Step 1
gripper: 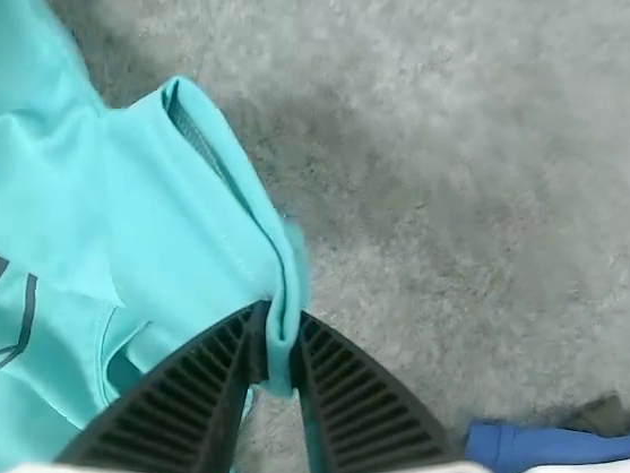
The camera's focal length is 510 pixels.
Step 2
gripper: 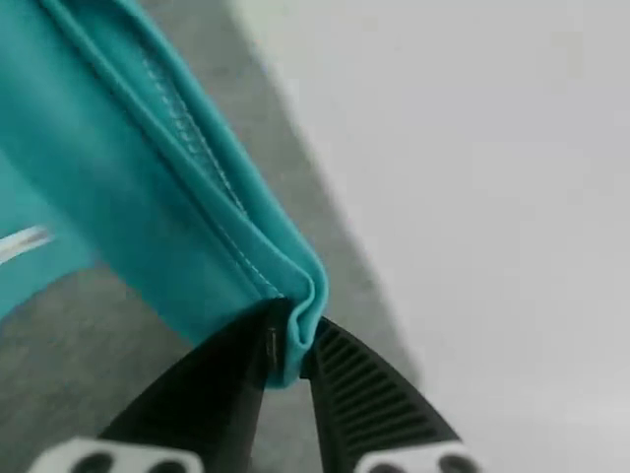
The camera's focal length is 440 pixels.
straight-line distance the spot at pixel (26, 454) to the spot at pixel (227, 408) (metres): 0.171
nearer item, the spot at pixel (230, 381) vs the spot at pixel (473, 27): spot at pixel (230, 381)
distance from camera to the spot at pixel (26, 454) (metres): 0.196
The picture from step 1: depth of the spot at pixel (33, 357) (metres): 0.224
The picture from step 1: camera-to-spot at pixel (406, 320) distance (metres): 0.291
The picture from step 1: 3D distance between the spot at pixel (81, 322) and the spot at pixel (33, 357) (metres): 0.024
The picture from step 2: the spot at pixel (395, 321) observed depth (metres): 0.480
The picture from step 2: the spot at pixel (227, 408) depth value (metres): 0.087
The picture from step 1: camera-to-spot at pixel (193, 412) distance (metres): 0.094
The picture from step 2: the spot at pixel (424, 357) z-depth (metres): 0.491
